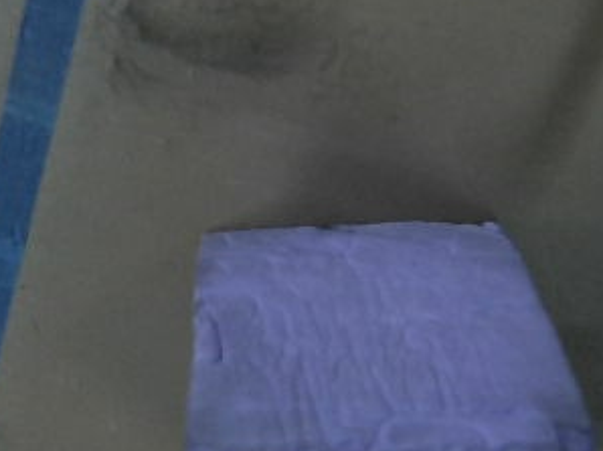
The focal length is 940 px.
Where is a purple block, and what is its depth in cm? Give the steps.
Location: (391, 449)
Edges: (189, 422), (587, 422)
Size in pixels = 587 - 189 = 398 px
Real size ≈ 5.4 cm
Distance = focal length × real size / size in pixels = 940 × 5.4 / 398 = 12.8 cm
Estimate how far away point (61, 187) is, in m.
0.181
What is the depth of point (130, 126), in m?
0.176
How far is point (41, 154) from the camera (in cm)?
17.9
